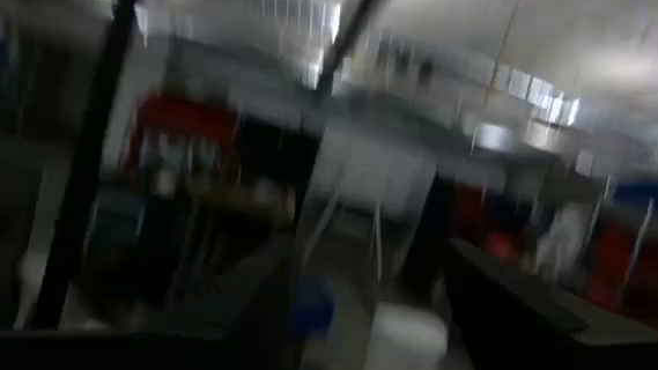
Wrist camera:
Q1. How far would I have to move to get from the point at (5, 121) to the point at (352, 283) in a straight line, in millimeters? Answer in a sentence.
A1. Taking depth into account, the point at (5, 121) and the point at (352, 283) are 3225 millimeters apart.

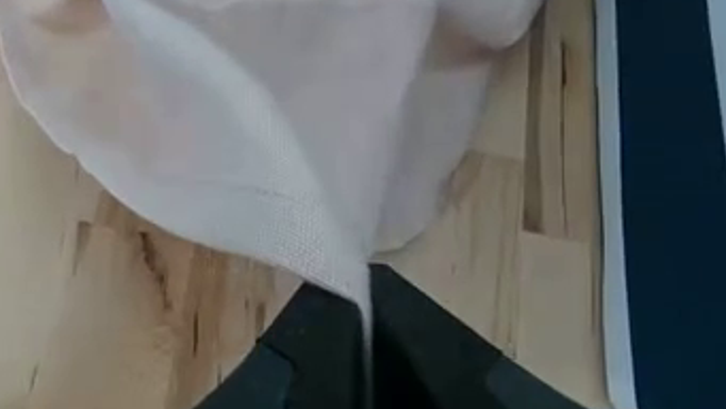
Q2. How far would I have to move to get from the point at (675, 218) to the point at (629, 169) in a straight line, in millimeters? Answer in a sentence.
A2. Taking depth into account, the point at (675, 218) and the point at (629, 169) are 39 millimeters apart.

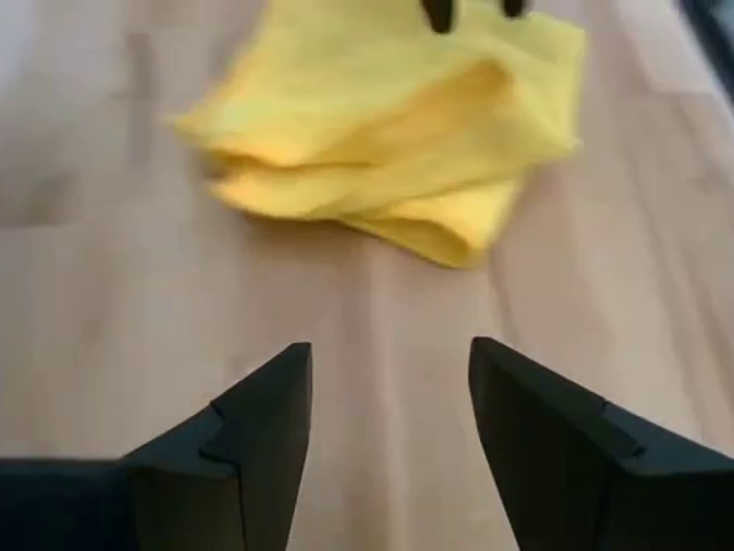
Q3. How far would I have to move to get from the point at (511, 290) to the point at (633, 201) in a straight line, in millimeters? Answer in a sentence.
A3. Taking depth into account, the point at (511, 290) and the point at (633, 201) are 77 millimeters apart.

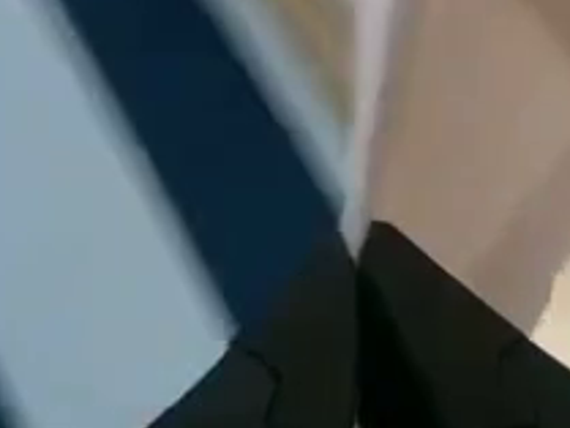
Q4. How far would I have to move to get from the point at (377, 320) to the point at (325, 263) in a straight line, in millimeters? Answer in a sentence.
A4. Taking depth into account, the point at (377, 320) and the point at (325, 263) are 13 millimeters apart.

